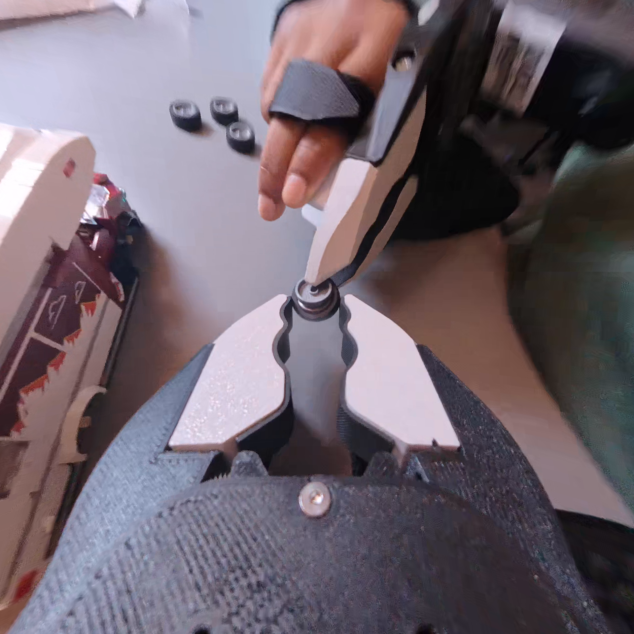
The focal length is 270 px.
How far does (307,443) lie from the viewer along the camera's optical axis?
0.144m

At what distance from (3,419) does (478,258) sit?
0.297 meters

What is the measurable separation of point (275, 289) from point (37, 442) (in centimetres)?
12.9

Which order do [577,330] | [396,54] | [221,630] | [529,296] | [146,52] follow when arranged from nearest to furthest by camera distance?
[221,630]
[396,54]
[577,330]
[529,296]
[146,52]

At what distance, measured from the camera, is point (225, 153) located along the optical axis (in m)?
0.227

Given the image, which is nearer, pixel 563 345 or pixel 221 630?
pixel 221 630

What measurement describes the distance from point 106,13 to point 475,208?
428 millimetres

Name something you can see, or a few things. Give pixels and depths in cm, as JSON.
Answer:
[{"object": "grey hub", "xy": [314, 298], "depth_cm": 12.7}, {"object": "green garment", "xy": [583, 274], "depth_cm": 17.7}, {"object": "grey worktop", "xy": [192, 212], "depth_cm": 19.3}]

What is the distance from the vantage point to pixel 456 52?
11.0cm

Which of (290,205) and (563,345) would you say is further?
(563,345)

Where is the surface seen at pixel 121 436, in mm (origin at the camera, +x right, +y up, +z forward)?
(-47, -29, 64)

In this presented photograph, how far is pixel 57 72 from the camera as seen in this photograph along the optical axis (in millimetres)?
225

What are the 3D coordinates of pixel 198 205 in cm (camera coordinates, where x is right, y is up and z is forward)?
(-8.8, 8.3, 19.7)

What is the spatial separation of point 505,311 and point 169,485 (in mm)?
245

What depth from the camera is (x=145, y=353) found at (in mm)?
146

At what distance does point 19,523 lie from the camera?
0.089 m

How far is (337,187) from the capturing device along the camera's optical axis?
0.370 ft

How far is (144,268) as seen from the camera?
167 mm
